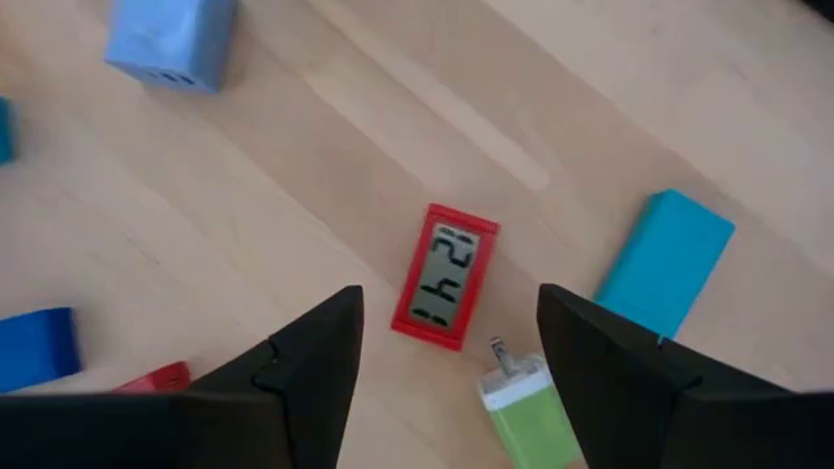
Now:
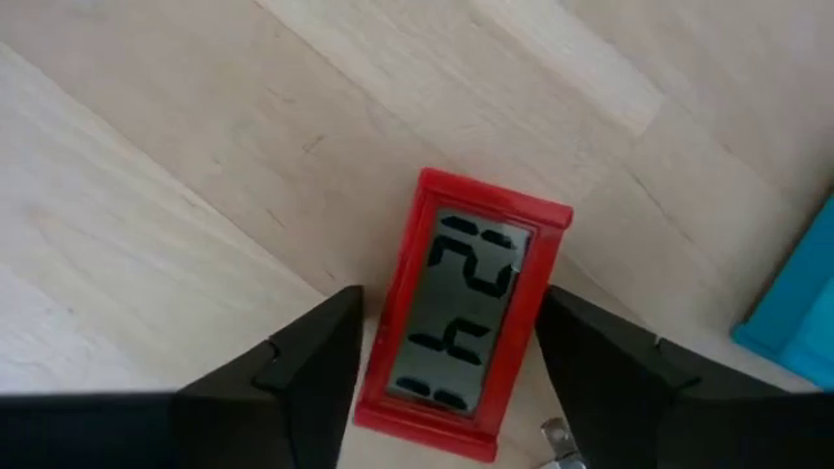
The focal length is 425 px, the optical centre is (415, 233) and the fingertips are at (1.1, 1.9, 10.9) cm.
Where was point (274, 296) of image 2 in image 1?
[346, 267]
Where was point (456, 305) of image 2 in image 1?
[443, 271]
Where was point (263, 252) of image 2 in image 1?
[342, 244]
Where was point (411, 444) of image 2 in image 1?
[419, 341]
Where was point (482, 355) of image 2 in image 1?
[456, 298]
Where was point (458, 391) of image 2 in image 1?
[443, 316]
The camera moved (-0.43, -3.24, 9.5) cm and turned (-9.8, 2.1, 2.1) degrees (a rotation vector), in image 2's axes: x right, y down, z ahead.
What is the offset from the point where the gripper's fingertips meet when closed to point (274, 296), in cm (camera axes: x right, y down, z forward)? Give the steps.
Same point in image 1: (346, 267)
Lens distortion: small
With the camera's turn undone = (346, 267) rotated by (9.8, -2.1, -2.1) degrees = (330, 197)
Parallax in y = 197 − 296 = -99 px
Pixels from centre = 197 − 233 = -36 px
Depth = (focal length × move down − pixels from centre × move ahead) ÷ parallax = (425 × (-3.24) − (-36) × 9.5) ÷ (-99) = (-1377 − (-342)) ÷ (-99) = -1035 ÷ (-99) = 10.5 cm
Right of the camera = (x − centre x) × depth ÷ focal length = (274 − 415) × 10.5 ÷ 425 = -3.5 cm
Down from the camera = (y − centre y) × depth ÷ focal length = (296 − 233) × 10.5 ÷ 425 = 1.6 cm
From the fingertips = (right, down, depth) − fingertips = (-3.5, 1.6, 10.5) − (1.1, 1.9, 10.9) = (-4.6, -0.3, -0.4) cm
Would closing now pinch that exact spot? maybe
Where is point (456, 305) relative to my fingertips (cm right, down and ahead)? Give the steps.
Same point in image 1: (443, 271)
Lens distortion: small
With the camera's turn undone = (443, 271) rotated by (9.8, -2.1, -2.1) degrees = (427, 197)
Parallax in y = 197 − 305 = -108 px
Pixels from centre = 197 − 233 = -36 px
Depth = (focal length × move down − pixels from centre × move ahead) ÷ parallax = (425 × (-3.24) − (-36) × 9.5) ÷ (-108) = (-1377 − (-342)) ÷ (-108) = -1035 ÷ (-108) = 9.6 cm
Right of the camera = (x − centre x) × depth ÷ focal length = (456 − 415) × 9.6 ÷ 425 = 0.9 cm
Down from the camera = (y − centre y) × depth ÷ focal length = (305 − 233) × 9.6 ÷ 425 = 1.6 cm
From the fingertips = (right, down, depth) − fingertips = (0.9, 1.6, 9.6) − (1.1, 1.9, 10.9) = (-0.2, -0.3, -1.3) cm
Would closing now pinch that exact spot? yes
